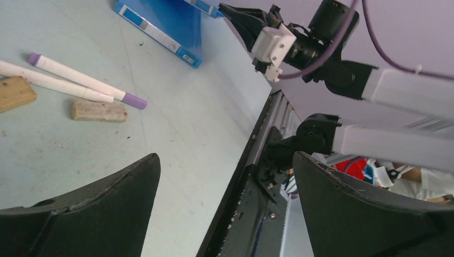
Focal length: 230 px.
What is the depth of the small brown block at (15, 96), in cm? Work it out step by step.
Actual size ≈ 2.5 cm
Edge pixels: (9, 78), (19, 106)
Size in the image = √((19 − 9)² + (106 − 78)²) = 30 px
Distance from the camera = focal length × actual size / size in the image = 230 × 2.5 / 30 = 19.2 cm
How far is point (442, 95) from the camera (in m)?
0.326
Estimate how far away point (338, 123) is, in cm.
39.7
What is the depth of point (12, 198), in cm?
17.4
